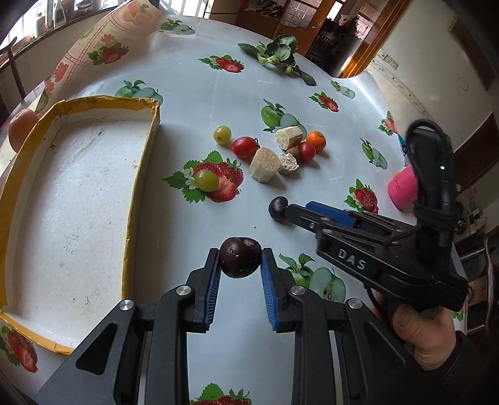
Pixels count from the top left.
1. Measuring each object's horizontal distance from the right edge of the image, which is farther, the pink cylindrical bottle at (402, 187) or the yellow-green grape at (206, 180)?
[a] the yellow-green grape
[b] the pink cylindrical bottle
[a] the yellow-green grape
2. If I tell a helper to swap the pink cylindrical bottle at (402, 187) with the yellow-green grape at (206, 180), in which direction would they carry the yellow-green grape at (206, 180) across the image, left or right?
[a] left
[b] right
[b] right
